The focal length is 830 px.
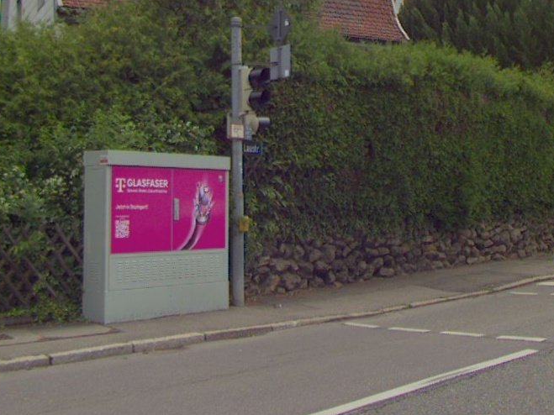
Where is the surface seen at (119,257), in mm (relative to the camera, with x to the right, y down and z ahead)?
(-1814, 550, 9587)

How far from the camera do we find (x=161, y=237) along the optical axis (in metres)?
10.1

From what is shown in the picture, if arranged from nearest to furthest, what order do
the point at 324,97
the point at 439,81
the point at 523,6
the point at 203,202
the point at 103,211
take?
1. the point at 103,211
2. the point at 203,202
3. the point at 324,97
4. the point at 439,81
5. the point at 523,6

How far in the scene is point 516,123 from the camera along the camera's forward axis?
17.0m

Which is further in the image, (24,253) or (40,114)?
(40,114)

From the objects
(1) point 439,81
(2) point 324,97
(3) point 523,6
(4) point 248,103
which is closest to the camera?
(4) point 248,103

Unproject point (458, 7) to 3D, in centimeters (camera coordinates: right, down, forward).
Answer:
(542, -577, 2444)

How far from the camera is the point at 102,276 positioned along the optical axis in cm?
946

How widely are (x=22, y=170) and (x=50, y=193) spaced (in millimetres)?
434

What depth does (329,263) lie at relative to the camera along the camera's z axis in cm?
1341

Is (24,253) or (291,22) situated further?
(291,22)

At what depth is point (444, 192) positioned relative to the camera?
1542 cm

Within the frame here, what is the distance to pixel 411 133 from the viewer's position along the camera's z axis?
46.1 ft

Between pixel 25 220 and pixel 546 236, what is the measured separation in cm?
1296

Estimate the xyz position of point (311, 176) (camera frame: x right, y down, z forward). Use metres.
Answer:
(0.53, -0.46, 12.70)

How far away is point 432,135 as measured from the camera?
14.5 m

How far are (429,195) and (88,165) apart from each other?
7351 millimetres

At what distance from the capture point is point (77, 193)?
10174mm

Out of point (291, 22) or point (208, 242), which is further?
point (291, 22)

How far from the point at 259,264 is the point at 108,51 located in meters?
3.61

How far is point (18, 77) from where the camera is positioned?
1098 centimetres

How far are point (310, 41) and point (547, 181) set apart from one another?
8.30 meters

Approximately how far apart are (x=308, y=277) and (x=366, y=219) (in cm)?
161
